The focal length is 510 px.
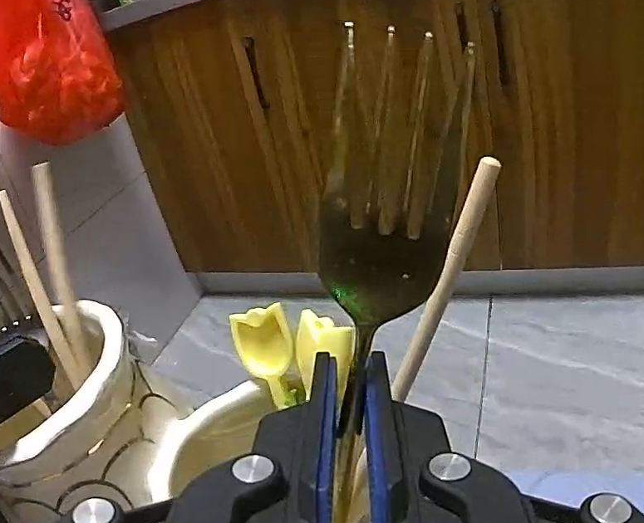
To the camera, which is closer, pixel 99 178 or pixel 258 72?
pixel 258 72

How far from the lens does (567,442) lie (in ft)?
2.560

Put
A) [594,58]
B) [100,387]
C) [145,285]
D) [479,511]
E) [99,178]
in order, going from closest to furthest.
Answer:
[479,511]
[100,387]
[594,58]
[99,178]
[145,285]

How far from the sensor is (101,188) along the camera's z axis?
1049 millimetres

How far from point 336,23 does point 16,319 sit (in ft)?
2.702

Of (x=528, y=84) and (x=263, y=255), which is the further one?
(x=263, y=255)

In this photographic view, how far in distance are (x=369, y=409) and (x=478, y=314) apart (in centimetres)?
106.4

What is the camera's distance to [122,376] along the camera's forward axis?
154mm

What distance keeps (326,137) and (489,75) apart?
0.342 metres

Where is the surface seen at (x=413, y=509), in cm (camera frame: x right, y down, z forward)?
(1.4, 3.9, 7.3)

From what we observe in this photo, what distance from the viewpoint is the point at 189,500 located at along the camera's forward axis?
7.3 centimetres

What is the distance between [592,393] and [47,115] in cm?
111.4

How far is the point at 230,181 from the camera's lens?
112.7 cm

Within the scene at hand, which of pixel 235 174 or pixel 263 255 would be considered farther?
pixel 263 255

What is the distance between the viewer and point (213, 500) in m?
0.073

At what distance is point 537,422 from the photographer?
2.736 feet

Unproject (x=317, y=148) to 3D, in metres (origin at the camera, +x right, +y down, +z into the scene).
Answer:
(-0.011, -0.229, 1.016)

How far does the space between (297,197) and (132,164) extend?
41.1cm

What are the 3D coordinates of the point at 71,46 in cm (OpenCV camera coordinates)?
(-45.1, -37.7, 77.3)

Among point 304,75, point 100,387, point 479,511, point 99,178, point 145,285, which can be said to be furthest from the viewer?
point 145,285

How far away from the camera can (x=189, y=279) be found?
4.453 ft

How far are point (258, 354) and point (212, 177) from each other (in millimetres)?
1014

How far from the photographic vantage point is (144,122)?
1.100 metres
